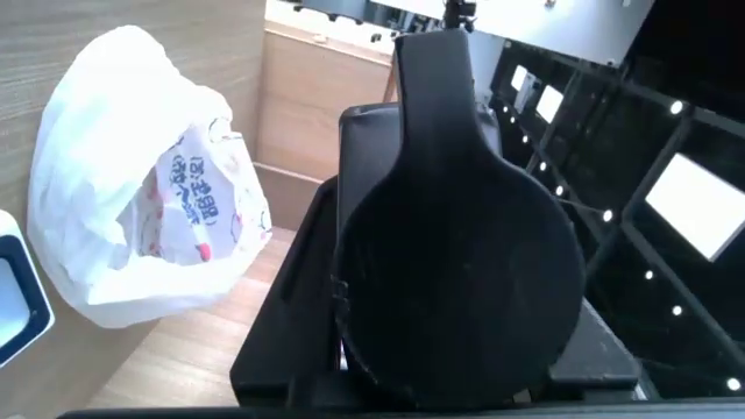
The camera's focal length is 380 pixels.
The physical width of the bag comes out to 25.9cm.
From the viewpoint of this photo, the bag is 31.2cm away.
